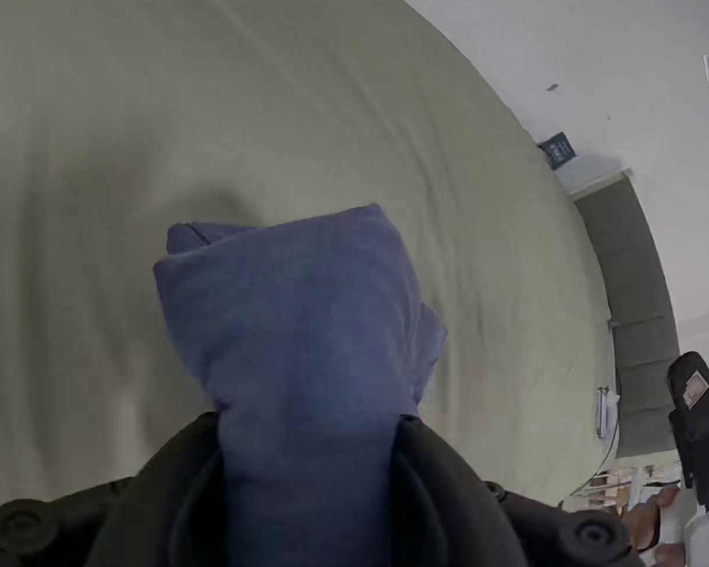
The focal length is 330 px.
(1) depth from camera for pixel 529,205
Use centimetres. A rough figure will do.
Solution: 66 centimetres
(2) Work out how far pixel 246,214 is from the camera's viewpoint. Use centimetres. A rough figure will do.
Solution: 20 centimetres
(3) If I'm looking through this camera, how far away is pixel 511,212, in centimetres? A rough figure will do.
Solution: 54 centimetres
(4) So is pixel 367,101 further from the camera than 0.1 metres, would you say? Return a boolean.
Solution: true
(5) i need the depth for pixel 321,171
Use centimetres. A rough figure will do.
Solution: 25 centimetres
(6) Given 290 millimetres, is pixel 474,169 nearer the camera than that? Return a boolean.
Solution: false
